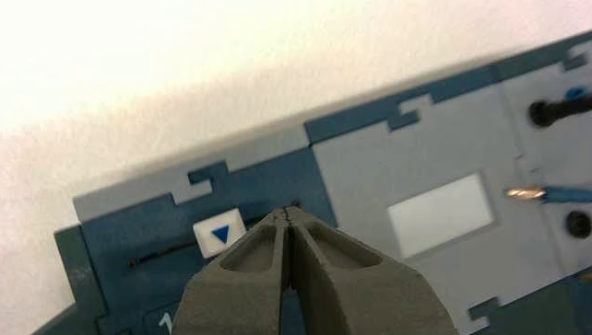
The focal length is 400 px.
Operator: What depth would a depth sensor at the camera report for the point at <422, 208>? (in cm)
Robot: 18.6
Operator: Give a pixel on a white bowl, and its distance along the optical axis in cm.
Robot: not in frame
Operator: The top slider at pixel <219, 233>: less than 35 cm from camera? Answer yes or no.
Robot: yes
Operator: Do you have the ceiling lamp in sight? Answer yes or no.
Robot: no
